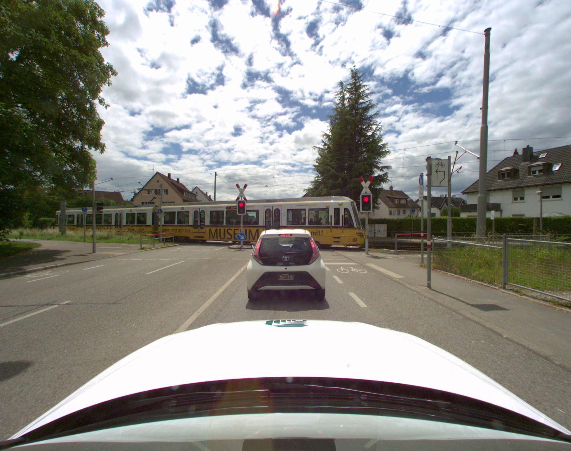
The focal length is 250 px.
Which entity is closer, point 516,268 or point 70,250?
point 516,268

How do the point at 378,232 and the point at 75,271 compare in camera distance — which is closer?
the point at 75,271

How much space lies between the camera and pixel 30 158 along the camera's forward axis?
1033 cm

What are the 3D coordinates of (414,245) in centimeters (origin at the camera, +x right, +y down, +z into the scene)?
(1105, 170, 2185)

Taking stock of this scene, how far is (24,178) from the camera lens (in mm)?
9448

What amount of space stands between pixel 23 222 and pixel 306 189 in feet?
76.0

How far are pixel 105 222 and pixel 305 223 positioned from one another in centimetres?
2361

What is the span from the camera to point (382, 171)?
27.7 meters

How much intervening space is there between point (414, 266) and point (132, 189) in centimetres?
7766

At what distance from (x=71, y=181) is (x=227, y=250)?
9459mm

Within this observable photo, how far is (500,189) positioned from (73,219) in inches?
2115

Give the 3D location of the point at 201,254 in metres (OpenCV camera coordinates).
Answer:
(-4.57, 1.54, 13.62)

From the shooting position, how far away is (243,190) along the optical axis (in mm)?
17343

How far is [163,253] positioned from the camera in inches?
579

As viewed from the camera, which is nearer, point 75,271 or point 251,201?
point 75,271

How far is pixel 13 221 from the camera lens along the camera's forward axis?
1442 centimetres

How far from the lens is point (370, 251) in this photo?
16.1 metres

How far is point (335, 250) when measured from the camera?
1606 cm

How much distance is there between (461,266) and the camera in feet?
23.9

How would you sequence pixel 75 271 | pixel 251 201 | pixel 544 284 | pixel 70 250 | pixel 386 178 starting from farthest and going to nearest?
pixel 386 178
pixel 251 201
pixel 70 250
pixel 75 271
pixel 544 284

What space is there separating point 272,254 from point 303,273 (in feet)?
2.44

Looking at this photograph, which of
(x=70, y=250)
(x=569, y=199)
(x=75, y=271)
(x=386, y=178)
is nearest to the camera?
(x=75, y=271)

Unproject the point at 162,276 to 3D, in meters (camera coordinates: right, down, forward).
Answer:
(-3.77, 1.54, 7.72)
